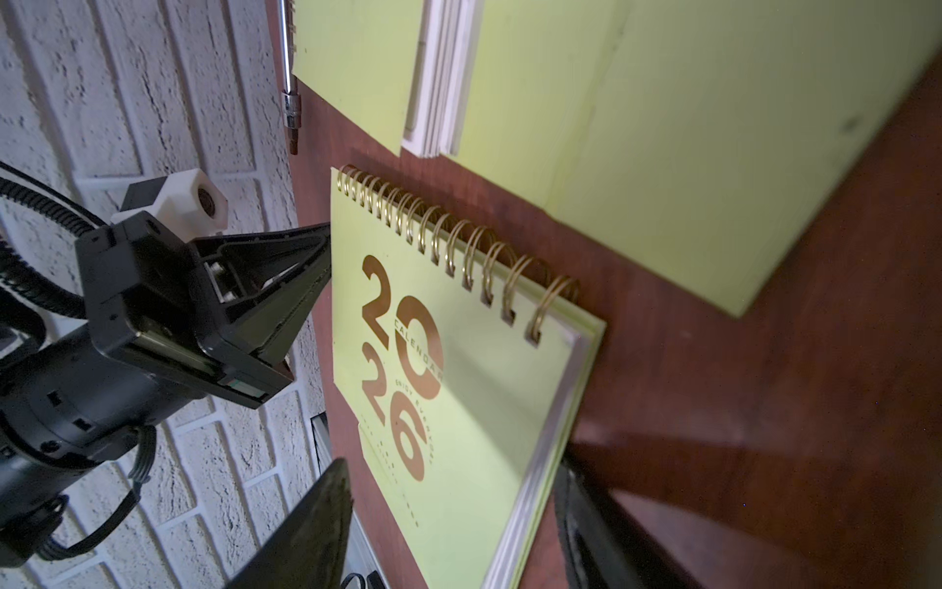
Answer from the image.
From the fingertips, how far forward (along the gripper axis) is the lime-green calendar at pixel column 466, row 346?
(A) 1.9 inches
(B) 1.0 inches

(B)

How much up-down offset separates the lime-green calendar at pixel column 466, row 346 from the TCP's approach line in the tool frame?
(A) down 1.0 inches
(B) up 1.0 inches

(B)

How far apart sideways are the gripper tips and the lime-green calendar at pixel column 466, row 346, and in what direction?

Right 0.1 inches.

